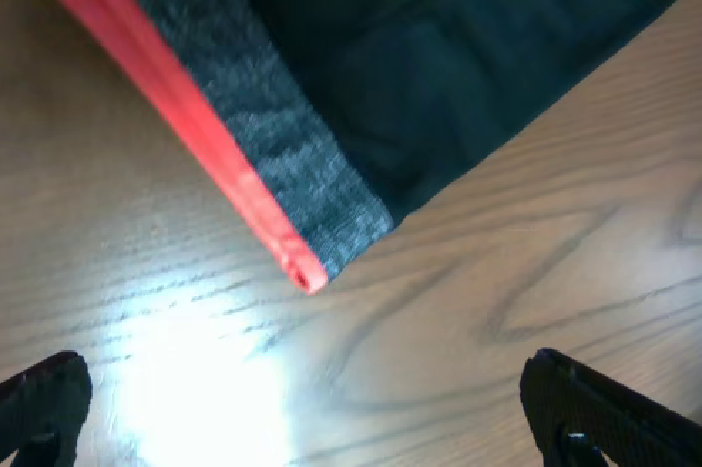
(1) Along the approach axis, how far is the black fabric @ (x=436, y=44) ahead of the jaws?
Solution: Still 154 millimetres.
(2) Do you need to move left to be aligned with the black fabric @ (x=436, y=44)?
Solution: No
